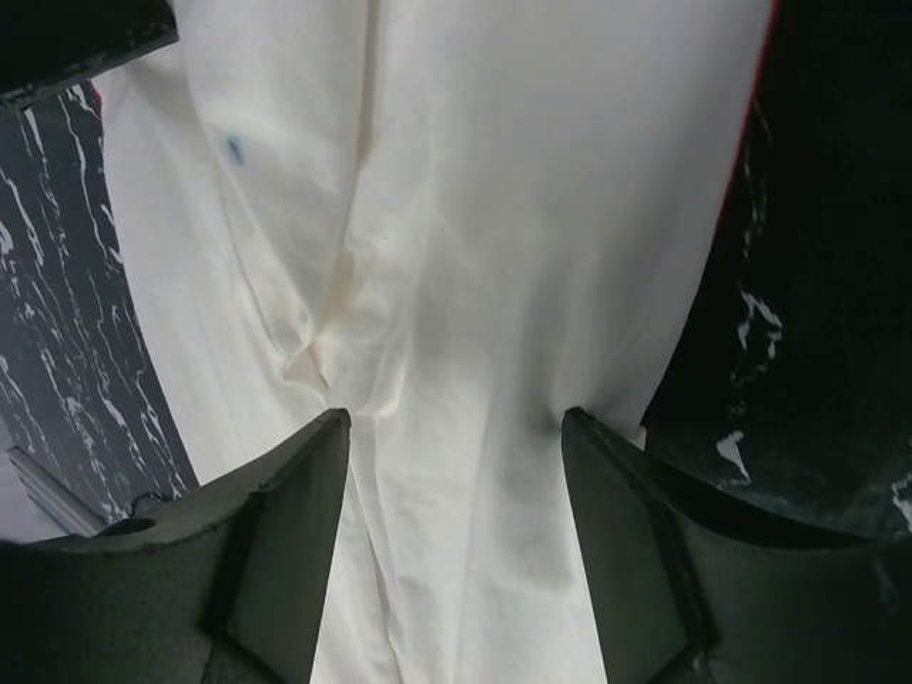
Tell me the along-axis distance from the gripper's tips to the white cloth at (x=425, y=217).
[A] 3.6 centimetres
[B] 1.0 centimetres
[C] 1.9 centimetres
[A]
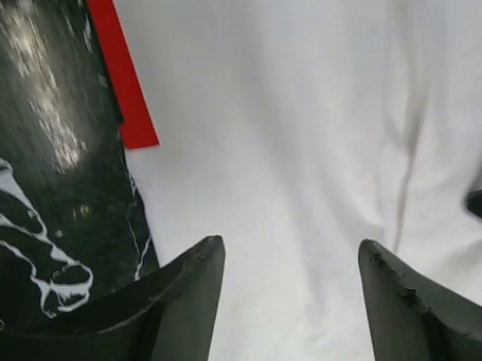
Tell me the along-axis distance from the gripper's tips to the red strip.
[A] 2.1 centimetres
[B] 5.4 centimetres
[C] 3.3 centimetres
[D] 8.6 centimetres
[B]
